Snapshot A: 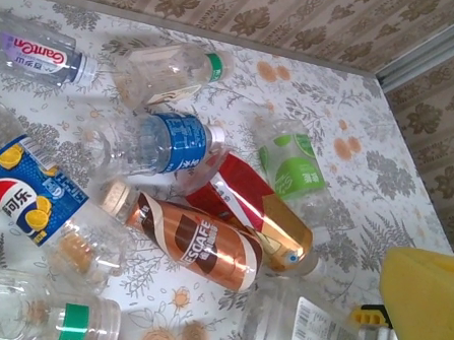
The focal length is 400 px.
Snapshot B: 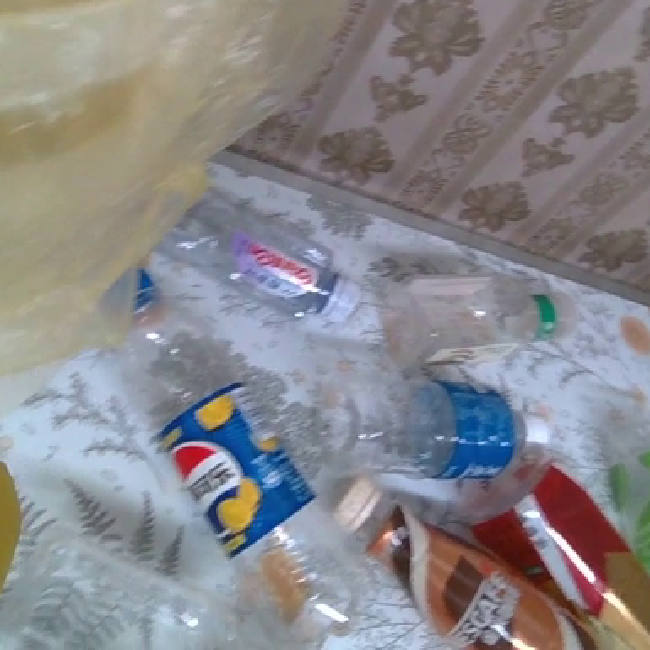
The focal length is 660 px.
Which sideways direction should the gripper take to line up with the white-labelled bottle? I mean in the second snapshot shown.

right

